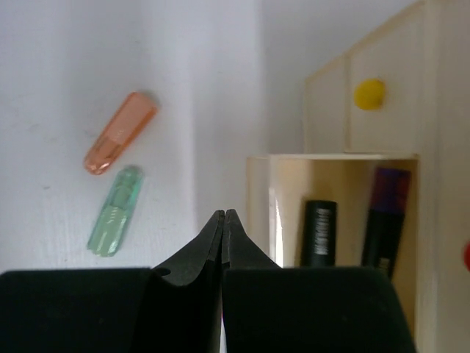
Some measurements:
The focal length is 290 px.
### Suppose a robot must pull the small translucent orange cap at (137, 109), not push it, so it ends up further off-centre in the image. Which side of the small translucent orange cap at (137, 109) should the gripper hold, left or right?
left

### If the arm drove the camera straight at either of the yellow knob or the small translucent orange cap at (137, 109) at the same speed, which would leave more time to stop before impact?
the small translucent orange cap

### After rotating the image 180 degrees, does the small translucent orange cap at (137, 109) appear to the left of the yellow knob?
no

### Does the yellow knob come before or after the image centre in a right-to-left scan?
before

